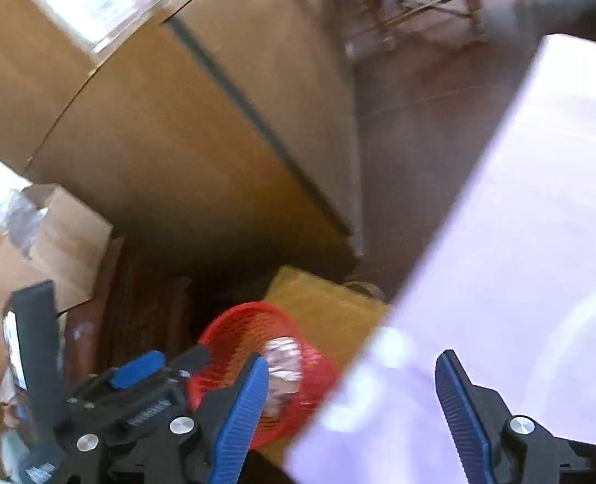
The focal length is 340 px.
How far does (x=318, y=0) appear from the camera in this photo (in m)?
1.037

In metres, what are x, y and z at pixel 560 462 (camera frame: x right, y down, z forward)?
(0.061, 0.052, 0.049)

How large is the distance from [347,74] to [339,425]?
1.246m

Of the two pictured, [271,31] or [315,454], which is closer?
[315,454]

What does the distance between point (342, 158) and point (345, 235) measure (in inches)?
8.49

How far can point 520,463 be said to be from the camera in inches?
2.01

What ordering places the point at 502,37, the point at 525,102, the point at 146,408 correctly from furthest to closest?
the point at 502,37, the point at 525,102, the point at 146,408

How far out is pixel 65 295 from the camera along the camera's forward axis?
603 mm

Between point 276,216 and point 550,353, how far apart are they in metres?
0.598

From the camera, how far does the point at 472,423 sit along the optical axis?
2.71 inches

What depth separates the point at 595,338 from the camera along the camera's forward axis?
0.409 feet

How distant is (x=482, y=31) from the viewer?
985 mm

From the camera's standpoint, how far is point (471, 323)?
0.172m

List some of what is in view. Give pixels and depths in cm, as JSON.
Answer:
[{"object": "basket", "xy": [236, 328], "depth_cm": 52.1}, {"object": "pink cloth", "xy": [545, 195], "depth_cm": 18.0}]

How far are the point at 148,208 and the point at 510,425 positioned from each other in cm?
73.4

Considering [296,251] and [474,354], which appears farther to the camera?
[296,251]

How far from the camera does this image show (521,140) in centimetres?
21.1

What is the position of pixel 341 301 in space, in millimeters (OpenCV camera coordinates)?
(78, 108, 609)
